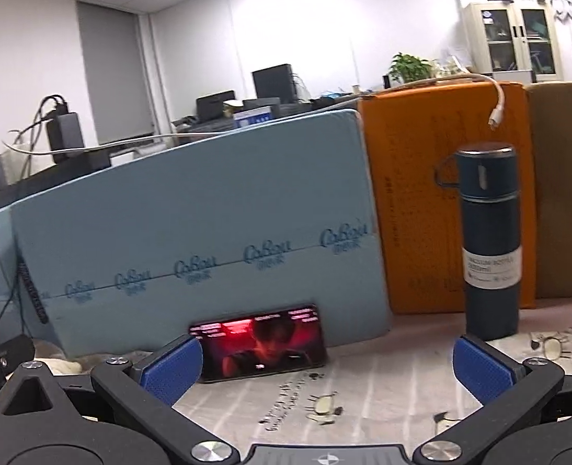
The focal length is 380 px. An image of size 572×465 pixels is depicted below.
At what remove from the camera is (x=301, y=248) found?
436mm

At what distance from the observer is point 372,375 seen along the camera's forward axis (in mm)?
397

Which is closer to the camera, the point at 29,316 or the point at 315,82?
the point at 29,316

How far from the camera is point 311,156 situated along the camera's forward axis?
16.04 inches

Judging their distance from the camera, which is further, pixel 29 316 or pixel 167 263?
pixel 29 316

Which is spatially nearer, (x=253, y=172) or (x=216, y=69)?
(x=253, y=172)

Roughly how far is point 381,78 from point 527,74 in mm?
1451

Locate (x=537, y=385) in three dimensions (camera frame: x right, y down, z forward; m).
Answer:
(0.054, 0.034, 0.067)

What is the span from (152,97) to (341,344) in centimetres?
425.5

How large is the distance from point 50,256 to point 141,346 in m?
0.173

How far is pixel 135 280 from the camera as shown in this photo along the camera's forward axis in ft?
1.500

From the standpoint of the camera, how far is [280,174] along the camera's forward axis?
1.358 feet

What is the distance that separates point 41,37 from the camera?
242.5cm

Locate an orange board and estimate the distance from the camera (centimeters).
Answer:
[421, 210], 45.2 centimeters

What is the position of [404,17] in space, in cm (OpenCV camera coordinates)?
(113.2, -217.5, 335.3)

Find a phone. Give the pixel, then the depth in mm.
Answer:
[263, 349], 449 mm

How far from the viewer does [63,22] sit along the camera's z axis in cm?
265.6

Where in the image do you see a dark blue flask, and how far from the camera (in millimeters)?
(489,241), 351 millimeters

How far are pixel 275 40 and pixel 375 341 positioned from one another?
392.0cm

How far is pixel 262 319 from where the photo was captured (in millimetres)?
453
